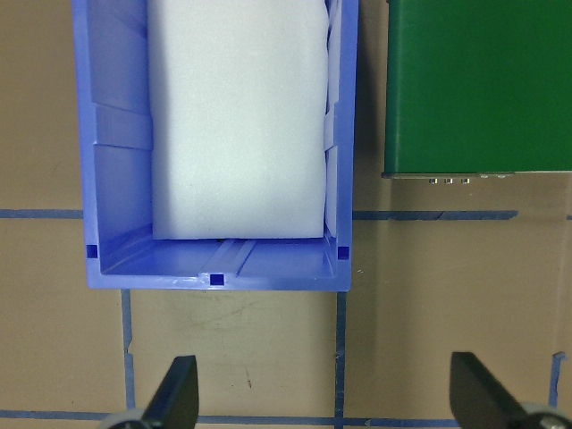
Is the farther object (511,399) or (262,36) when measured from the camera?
(262,36)

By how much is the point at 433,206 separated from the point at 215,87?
236 millimetres

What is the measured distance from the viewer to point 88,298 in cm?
43.4

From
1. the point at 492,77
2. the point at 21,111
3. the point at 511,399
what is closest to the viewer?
the point at 511,399

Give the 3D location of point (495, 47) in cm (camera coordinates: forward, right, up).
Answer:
(33.3, 16.6, 13.5)

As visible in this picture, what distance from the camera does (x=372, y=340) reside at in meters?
0.426

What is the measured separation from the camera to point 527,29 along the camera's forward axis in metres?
0.331

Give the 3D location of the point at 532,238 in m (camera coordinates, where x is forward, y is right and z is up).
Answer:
(0.405, 0.238, -0.023)

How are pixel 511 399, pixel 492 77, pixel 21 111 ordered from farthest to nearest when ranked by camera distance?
pixel 21 111
pixel 492 77
pixel 511 399

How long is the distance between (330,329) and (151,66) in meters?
0.307

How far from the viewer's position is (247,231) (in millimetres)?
387

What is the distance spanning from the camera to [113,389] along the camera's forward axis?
44.6 centimetres

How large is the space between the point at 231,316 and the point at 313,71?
0.255 metres

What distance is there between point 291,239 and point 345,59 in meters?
0.179

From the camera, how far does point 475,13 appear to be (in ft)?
1.087

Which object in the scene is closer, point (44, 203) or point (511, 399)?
point (511, 399)

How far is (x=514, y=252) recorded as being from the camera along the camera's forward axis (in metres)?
0.408

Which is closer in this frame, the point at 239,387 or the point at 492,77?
the point at 492,77

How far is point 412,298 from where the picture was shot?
41.8 cm

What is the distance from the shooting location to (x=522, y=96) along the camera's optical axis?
335 millimetres

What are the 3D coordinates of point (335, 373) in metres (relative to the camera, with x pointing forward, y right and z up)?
(0.432, 0.048, -0.165)

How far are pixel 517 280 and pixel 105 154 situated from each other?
39.3 centimetres

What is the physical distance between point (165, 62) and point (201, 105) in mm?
50
